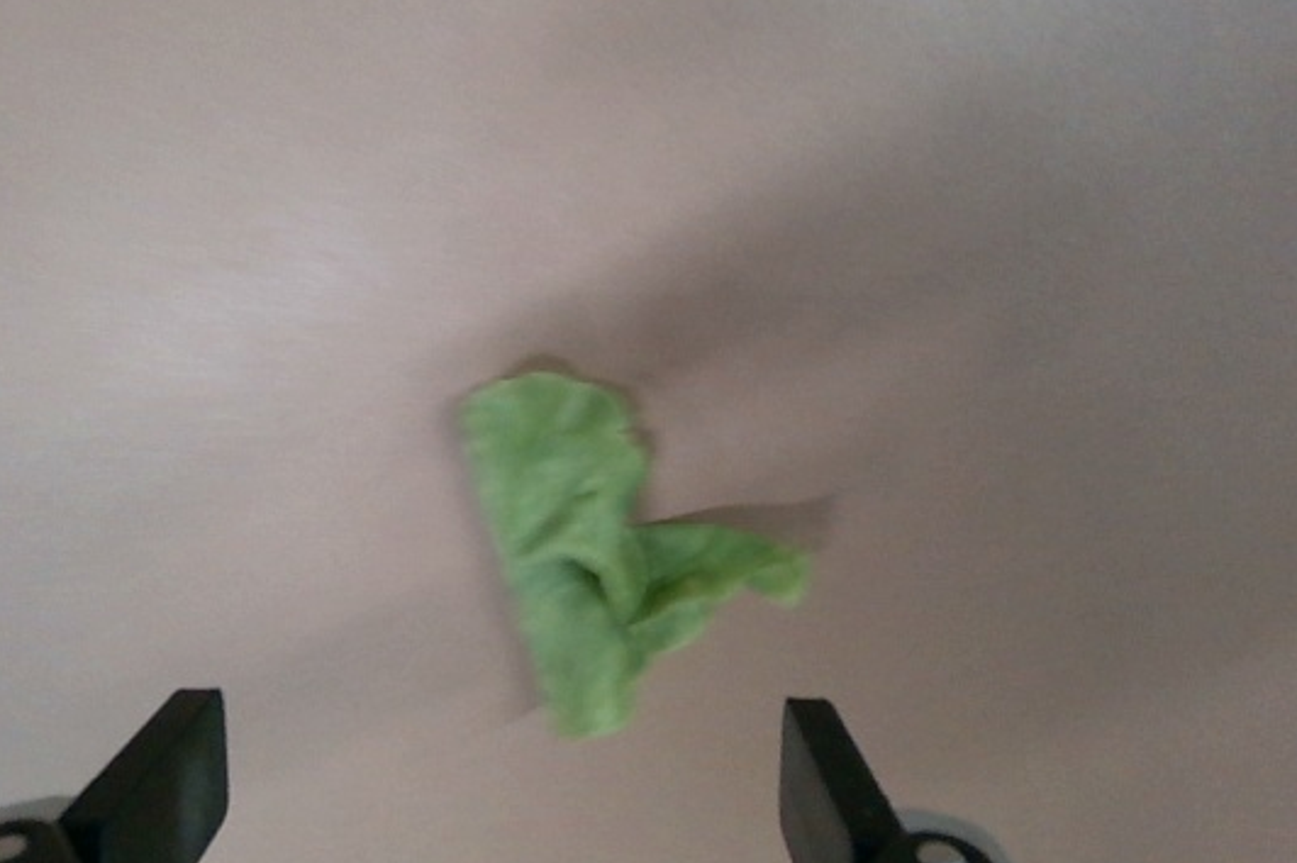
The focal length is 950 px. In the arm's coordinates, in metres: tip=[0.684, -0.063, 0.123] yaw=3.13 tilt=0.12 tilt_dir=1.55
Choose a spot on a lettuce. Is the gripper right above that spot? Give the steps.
Lettuce: pixel (593, 559)
Where the gripper would land: (530, 528)
Error right in the picture ≈ 0.018 m
Error up in the picture ≈ -0.009 m
Picture right, in the arm's axes = (cos(yaw), sin(yaw)) = (cos(3.13), sin(3.13)) = (-1.000, 0.012)
Picture up, in the arm's axes = (-sin(yaw), cos(yaw)) = (-0.012, -1.000)
Move = error right · picture right + error up · picture up = 0.018 · (-1.000, 0.012) + (-0.009) · (-0.012, -1.000) = (-0.018, 0.009) m
New position = tip + move = (0.684, -0.063) + (-0.018, 0.009) = (0.666, -0.054) m
Length of the move = √((-0.018)² + 0.009²) = 0.02012 m
Lined up (within 0.02 m)? 0.02012 ≥ 0.02, so no
